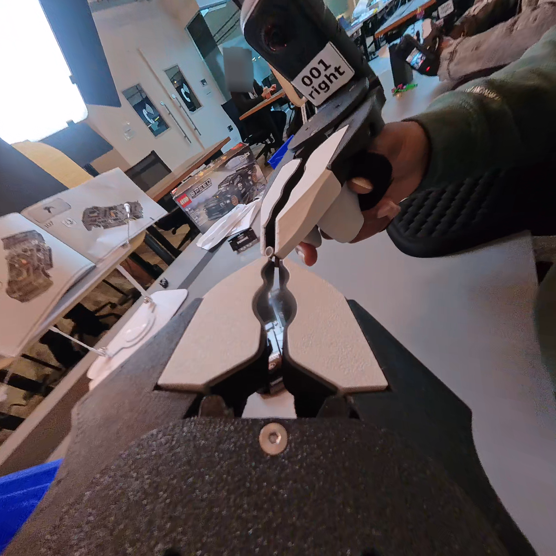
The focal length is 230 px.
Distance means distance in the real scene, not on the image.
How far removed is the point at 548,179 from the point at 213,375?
0.398 m

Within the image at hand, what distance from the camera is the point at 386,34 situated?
207.5 centimetres

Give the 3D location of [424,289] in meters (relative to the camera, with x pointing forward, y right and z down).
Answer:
(0.263, 0.165, 0.013)

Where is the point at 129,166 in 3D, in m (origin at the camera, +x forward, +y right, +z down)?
(4.184, -2.657, -1.997)

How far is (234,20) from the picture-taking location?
4.917 m

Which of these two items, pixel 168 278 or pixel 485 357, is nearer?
pixel 485 357

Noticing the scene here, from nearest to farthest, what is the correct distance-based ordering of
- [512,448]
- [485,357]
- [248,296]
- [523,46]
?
[248,296]
[512,448]
[485,357]
[523,46]

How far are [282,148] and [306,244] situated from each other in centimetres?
80.3

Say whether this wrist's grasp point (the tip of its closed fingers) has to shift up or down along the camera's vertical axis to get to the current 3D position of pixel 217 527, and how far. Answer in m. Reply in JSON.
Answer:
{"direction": "down", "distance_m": 0.050}

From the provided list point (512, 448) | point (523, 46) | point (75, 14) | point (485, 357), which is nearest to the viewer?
point (512, 448)

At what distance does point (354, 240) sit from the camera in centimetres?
20.5

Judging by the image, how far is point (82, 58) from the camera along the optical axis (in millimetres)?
470

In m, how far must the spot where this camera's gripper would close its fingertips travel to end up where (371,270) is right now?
0.218

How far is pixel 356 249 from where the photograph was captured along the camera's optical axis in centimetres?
36.1

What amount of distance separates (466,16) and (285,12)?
934mm

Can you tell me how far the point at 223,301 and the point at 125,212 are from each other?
1.586 ft

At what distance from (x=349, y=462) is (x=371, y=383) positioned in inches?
0.90

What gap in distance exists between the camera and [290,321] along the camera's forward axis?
84mm

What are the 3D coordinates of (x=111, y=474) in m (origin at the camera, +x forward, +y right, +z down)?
(0.043, -0.031, 0.037)

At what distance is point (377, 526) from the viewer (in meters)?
0.039

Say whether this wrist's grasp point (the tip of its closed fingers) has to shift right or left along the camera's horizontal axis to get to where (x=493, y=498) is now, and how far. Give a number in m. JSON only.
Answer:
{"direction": "right", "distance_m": 0.042}

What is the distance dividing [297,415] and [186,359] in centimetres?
20.7

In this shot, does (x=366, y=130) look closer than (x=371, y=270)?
Yes

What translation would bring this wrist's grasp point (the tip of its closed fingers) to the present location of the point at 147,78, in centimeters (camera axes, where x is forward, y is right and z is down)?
(424.9, -245.0, -375.5)

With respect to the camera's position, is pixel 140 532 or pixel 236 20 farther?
pixel 236 20

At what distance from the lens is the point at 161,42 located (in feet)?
14.942

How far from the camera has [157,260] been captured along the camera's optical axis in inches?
118.67
